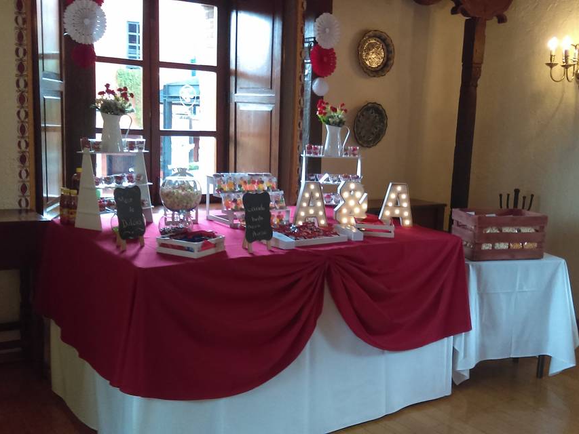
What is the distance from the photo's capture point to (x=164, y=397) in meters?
2.22

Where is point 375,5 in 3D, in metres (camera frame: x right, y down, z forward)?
(0.73, -1.79, 4.73)

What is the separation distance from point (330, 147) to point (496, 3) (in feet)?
6.39

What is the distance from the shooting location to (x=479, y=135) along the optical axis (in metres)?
5.15

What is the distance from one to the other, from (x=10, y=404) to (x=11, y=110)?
168cm

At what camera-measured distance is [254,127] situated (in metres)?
4.36

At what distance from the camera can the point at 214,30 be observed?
14.1 feet

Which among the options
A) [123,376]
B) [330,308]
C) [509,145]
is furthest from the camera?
[509,145]

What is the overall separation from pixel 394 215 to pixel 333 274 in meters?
0.90

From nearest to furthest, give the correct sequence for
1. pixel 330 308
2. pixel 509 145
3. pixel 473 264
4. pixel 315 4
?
pixel 330 308 → pixel 473 264 → pixel 315 4 → pixel 509 145

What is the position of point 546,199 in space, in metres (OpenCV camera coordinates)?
(2.11, -0.14, 4.62)

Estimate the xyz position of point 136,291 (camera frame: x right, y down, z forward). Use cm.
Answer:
(-60, 29, 218)

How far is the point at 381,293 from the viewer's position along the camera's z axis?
286cm

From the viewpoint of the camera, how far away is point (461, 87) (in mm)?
4590

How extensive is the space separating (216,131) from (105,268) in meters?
2.18

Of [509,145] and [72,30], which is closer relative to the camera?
[72,30]

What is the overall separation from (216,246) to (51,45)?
6.38ft

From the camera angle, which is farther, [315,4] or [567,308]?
[315,4]

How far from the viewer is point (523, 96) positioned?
4.72m

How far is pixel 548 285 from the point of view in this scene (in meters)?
3.42

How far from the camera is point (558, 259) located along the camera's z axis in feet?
11.3

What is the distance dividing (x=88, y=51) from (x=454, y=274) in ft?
7.85
